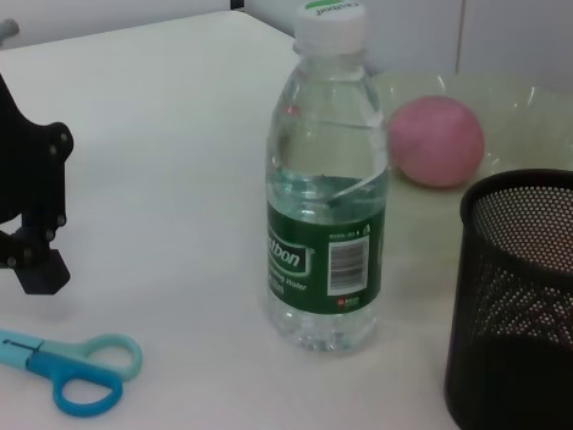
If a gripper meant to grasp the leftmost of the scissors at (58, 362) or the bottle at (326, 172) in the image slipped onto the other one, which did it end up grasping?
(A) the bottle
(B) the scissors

A

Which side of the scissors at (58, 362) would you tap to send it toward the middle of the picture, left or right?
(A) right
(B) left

B

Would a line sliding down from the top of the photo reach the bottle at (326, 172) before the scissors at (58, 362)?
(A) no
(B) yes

B

